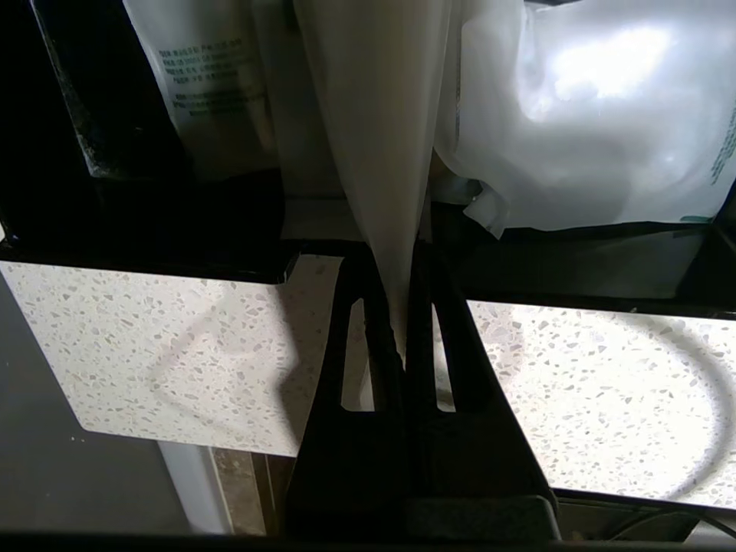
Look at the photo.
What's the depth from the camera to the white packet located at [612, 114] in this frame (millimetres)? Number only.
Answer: 117
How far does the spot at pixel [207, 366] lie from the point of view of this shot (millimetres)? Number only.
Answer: 239
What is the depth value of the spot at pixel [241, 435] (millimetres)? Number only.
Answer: 273
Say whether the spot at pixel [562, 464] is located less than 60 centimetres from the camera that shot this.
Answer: yes
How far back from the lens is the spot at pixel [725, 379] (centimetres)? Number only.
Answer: 21.1
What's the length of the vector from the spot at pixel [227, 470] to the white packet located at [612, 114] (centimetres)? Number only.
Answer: 80.8
